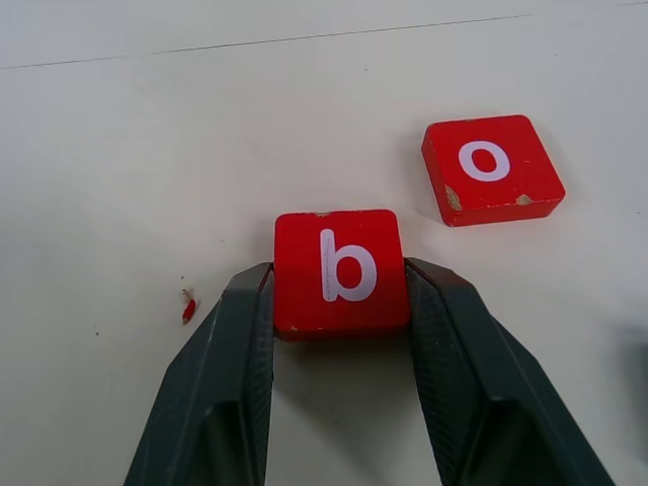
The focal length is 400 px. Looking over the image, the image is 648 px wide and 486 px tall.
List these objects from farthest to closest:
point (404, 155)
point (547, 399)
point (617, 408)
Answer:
point (404, 155), point (617, 408), point (547, 399)

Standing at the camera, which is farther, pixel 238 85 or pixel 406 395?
pixel 238 85

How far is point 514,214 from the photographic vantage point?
109 mm

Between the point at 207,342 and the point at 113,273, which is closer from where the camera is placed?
the point at 207,342

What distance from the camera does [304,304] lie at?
0.09m

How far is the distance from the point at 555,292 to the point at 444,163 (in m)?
0.04

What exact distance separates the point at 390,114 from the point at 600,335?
3.47 inches

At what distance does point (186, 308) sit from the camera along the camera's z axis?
4.19 inches

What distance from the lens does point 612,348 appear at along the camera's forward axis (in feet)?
0.31

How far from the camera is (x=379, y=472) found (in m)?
0.08

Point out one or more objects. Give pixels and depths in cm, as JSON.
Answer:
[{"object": "tiny red fleck", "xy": [187, 308], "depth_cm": 10.6}]

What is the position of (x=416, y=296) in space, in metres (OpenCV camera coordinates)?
(0.021, 0.011, 0.085)

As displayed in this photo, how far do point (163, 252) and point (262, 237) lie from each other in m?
0.03

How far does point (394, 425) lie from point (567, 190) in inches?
3.30

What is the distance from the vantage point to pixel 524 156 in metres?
0.11

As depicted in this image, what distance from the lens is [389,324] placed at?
9.0cm

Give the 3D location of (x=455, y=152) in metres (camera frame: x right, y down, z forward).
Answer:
(0.039, -0.026, 0.113)

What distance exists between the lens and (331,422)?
3.58 inches
